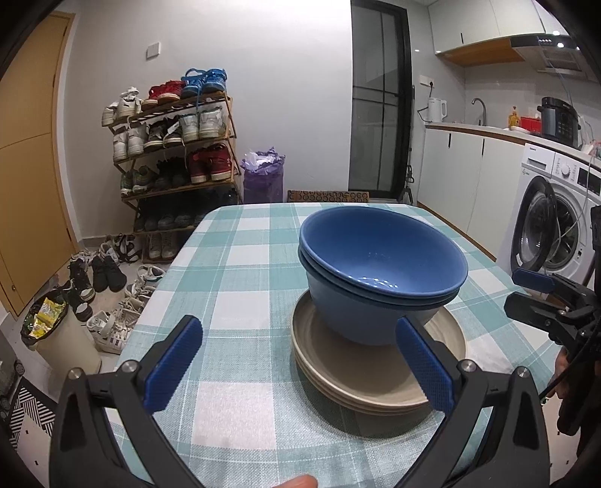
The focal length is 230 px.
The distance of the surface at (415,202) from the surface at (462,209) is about 686mm.
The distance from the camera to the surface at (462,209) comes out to 1420mm.
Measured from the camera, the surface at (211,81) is 769mm away.
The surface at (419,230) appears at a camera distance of 254mm.
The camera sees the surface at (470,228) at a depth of 1354mm.
